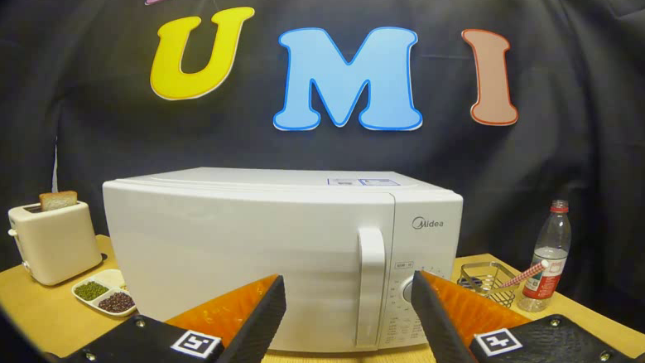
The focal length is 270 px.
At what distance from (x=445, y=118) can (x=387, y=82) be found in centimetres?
16.5

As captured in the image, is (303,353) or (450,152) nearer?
(303,353)

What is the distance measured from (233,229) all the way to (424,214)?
0.590ft

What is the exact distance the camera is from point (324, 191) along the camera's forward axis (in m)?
0.26

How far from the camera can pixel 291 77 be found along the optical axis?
0.58 metres

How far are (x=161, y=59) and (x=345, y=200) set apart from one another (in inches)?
28.70

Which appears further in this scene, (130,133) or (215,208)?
(130,133)

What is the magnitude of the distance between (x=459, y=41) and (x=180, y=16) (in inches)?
31.84

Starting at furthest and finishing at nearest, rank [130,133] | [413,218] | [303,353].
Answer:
[130,133] > [303,353] > [413,218]

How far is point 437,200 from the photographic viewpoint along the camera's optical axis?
23.8 cm

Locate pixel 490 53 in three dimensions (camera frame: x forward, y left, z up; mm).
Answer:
(524, -425, 378)

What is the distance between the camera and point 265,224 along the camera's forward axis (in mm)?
242

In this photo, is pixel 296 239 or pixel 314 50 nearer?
pixel 296 239

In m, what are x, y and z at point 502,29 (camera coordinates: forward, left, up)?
(0.516, -0.491, 0.489)

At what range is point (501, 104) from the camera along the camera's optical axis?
0.53 m

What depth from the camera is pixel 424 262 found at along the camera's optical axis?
0.25 metres

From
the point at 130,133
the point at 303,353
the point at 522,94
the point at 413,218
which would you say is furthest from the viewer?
the point at 130,133

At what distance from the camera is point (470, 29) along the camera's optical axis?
20.77 inches

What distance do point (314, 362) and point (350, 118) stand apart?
52.6 centimetres

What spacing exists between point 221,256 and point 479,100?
0.63 metres

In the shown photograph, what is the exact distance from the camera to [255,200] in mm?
239

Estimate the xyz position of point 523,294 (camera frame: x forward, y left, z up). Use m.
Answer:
(0.316, -0.321, -0.221)

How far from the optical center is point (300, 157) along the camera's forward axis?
59.5cm
